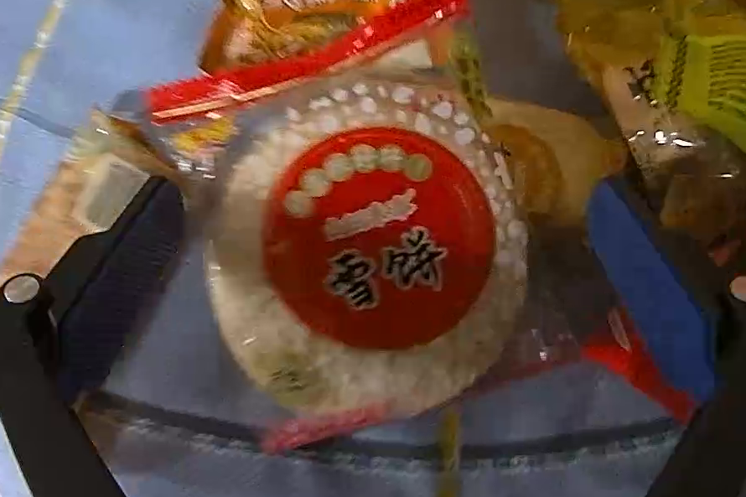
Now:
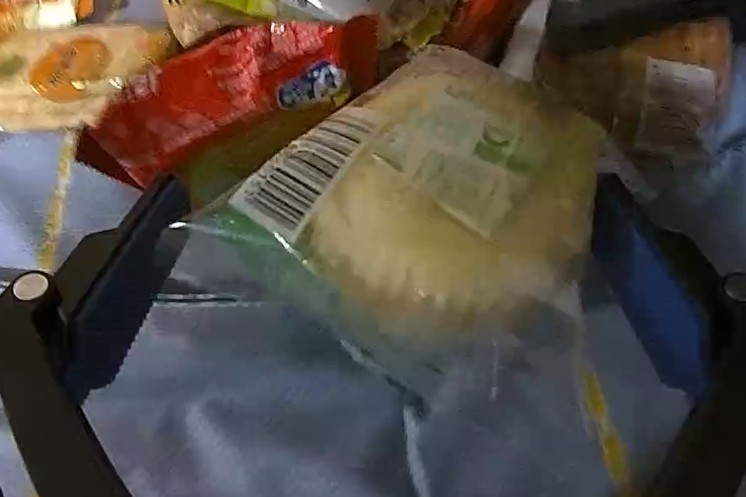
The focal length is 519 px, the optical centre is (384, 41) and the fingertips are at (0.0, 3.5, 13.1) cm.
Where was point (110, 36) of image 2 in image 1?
[545, 132]
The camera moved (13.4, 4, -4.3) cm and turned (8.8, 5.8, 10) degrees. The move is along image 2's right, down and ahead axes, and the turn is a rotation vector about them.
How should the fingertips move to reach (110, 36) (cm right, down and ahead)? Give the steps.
Match in image 1: (545, 132)
Lens distortion: too large to triangulate
Estimated depth: about 17.3 cm
Right of the camera: about -10.2 cm
Down from the camera: about -0.2 cm
From the fingertips = (right, down, depth) - fingertips = (-10.2, -0.2, 17.3) - (0.0, 3.5, 13.1) = (-10.2, -3.7, 4.2) cm
Between the fingers? no
